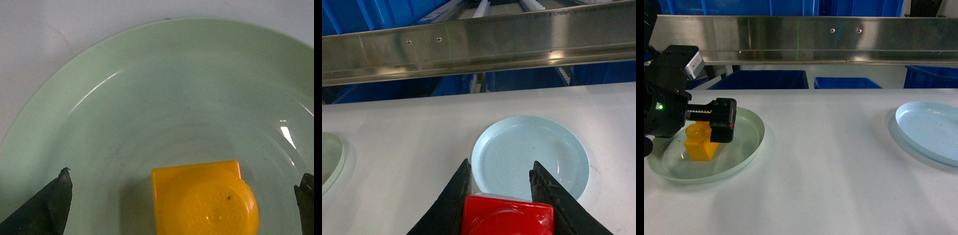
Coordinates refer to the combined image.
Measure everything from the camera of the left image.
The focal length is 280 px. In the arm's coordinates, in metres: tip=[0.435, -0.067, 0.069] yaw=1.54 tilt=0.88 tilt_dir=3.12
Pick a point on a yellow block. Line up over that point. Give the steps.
Yellow block: pixel (207, 219)
Where the gripper would land: (181, 189)
Offset right in the image ≈ 0.005 m
Offset up in the image ≈ -0.012 m
Image right, in the arm's axes = (cos(yaw), sin(yaw)) = (cos(1.54), sin(1.54)) = (0.031, 1.000)
Image up, in the arm's axes = (-sin(yaw), cos(yaw)) = (-1.000, 0.031)
Move = offset right · image right + offset up · image up = 0.005 · (0.031, 1.000) + (-0.012) · (-1.000, 0.031) = (0.012, 0.005) m
New position = tip + move = (0.435, -0.067) + (0.012, 0.005) = (0.447, -0.062) m
Length of the move = √(0.012² + 0.005²) = 0.013 m
Lined up to begin with (within 0.02 m)? 0.013 < 0.02, so yes
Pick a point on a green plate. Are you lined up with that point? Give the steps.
Green plate: pixel (103, 93)
Where the gripper would land: (181, 189)
Offset right in the image ≈ -0.034 m
Offset up in the image ≈ 0.048 m
Image right, in the arm's axes = (cos(yaw), sin(yaw)) = (cos(1.54), sin(1.54)) = (0.031, 1.000)
Image up, in the arm's axes = (-sin(yaw), cos(yaw)) = (-1.000, 0.031)
Move = offset right · image right + offset up · image up = -0.034 · (0.031, 1.000) + 0.048 · (-1.000, 0.031) = (-0.049, -0.033) m
New position = tip + move = (0.435, -0.067) + (-0.049, -0.033) = (0.386, -0.100) m
Length of the move = √((-0.049)² + (-0.033)²) = 0.059 m
Lined up (within 0.02 m)? 0.059 ≥ 0.02, so no
